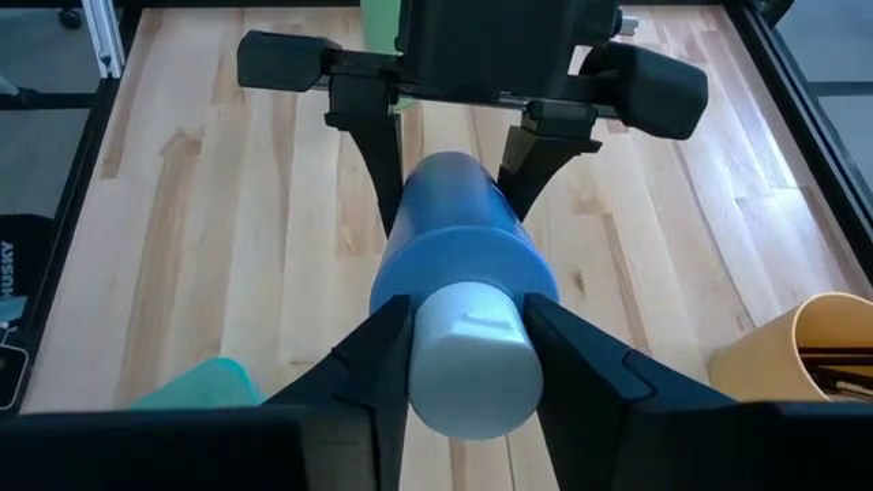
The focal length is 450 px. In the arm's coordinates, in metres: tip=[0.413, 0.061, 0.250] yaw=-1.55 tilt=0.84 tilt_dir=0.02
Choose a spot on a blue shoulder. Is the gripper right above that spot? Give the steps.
Blue shoulder: pixel (457, 278)
Going straight down, the gripper lands at: (477, 316)
Offset right in the image ≈ -0.005 m
Offset up in the image ≈ 0.009 m
Image right, in the arm's axes = (cos(yaw), sin(yaw)) = (cos(-1.55), sin(-1.55)) = (0.021, -1.000)
Image up, in the arm's axes = (-sin(yaw), cos(yaw)) = (1.000, 0.021)
Move = offset right × image right + offset up × image up = -0.005 × (0.021, -1.000) + 0.009 × (1.000, 0.021) = (0.009, 0.005) m
Target = tip + move = (0.413, 0.061) + (0.009, 0.005) = (0.422, 0.066) m
Length of the move = √(0.009² + 0.005²) = 0.010 m
Lined up (within 0.02 m)? 0.010 < 0.02, so yes
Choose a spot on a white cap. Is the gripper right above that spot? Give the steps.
White cap: pixel (469, 362)
Going straight down, the gripper lands at: (477, 316)
Offset right in the image ≈ -0.003 m
Offset up in the image ≈ -0.014 m
Image right, in the arm's axes = (cos(yaw), sin(yaw)) = (cos(-1.55), sin(-1.55)) = (0.021, -1.000)
Image up, in the arm's axes = (-sin(yaw), cos(yaw)) = (1.000, 0.021)
Move = offset right × image right + offset up × image up = -0.003 × (0.021, -1.000) + (-0.014) × (1.000, 0.021) = (-0.014, 0.003) m
Target = tip + move = (0.413, 0.061) + (-0.014, 0.003) = (0.399, 0.064) m
Length of the move = √((-0.014)² + 0.003²) = 0.014 m
Lined up (within 0.02 m)? 0.014 < 0.02, so yes
